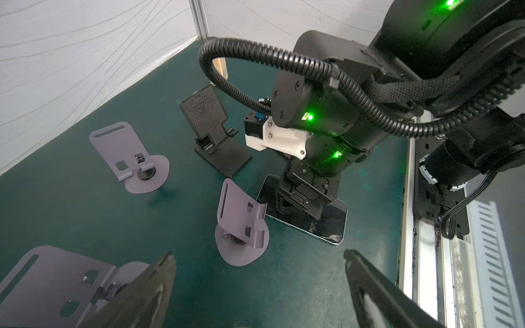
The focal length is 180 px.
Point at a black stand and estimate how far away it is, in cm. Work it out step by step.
Pixel: (203, 110)
Edge pixels: (191, 95), (234, 173)
Size in pixels = √((234 - 191)² + (173 - 95)²) = 89 px
Physical size ≈ 14.9 cm
Depth = focal length · physical size / size in pixels = 180 · 14.9 / 89 = 30.1 cm
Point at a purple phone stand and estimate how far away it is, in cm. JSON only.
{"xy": [241, 230], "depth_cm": 22.2}
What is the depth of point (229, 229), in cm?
20.4
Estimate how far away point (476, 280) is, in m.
0.247
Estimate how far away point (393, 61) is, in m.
0.156
